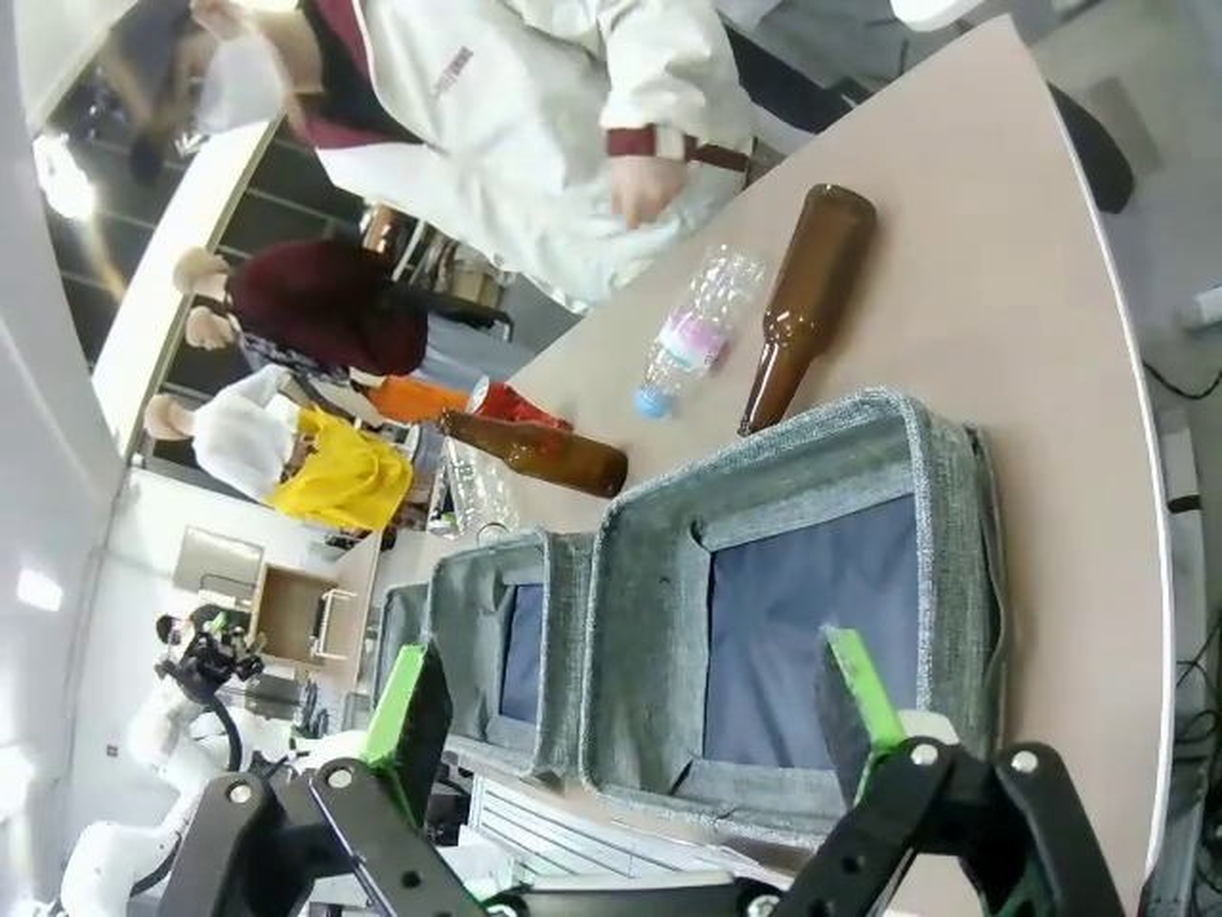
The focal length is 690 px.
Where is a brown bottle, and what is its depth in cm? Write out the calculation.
Location: (825, 256)
Edges: (770, 303), (837, 326)
Size in pixels = √((837 - 770)² + (326 - 303)²) = 71 px
True size ≈ 5.2 cm
Distance from the camera = focal length × true size / size in pixels = 690 × 5.2 / 71 = 50.5 cm
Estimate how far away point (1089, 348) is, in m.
0.306
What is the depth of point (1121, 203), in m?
1.089
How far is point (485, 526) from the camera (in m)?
1.002
